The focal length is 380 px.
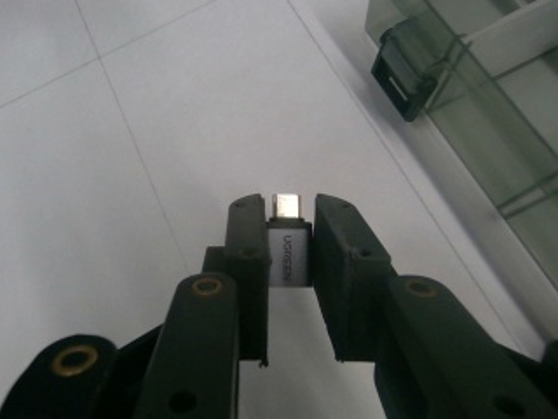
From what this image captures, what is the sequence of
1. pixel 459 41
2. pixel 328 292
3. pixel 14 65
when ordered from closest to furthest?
pixel 328 292 < pixel 459 41 < pixel 14 65

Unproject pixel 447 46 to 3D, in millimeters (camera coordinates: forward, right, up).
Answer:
(119, 51, 50)

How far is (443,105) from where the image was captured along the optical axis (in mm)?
136

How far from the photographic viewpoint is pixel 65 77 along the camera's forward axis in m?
0.175

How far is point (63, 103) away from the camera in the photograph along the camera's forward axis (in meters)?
0.171

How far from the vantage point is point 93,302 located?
0.477 ft

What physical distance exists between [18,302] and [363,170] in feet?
0.492

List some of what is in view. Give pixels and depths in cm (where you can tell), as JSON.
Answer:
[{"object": "black latch", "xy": [401, 77], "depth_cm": 13.7}, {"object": "clear grey-green plastic compartment box", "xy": [530, 138]}]

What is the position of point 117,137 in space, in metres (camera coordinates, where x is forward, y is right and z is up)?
(0.165, -0.072, 0.032)

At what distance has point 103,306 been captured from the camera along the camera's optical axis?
0.145m

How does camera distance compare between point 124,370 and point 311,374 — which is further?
point 311,374

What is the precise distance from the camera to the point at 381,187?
0.491 feet

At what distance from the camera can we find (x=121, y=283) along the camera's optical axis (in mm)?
147

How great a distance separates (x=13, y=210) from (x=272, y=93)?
125mm

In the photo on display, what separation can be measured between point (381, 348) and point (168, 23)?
0.568ft

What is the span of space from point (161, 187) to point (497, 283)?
132 mm

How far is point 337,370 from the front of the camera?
0.133 meters
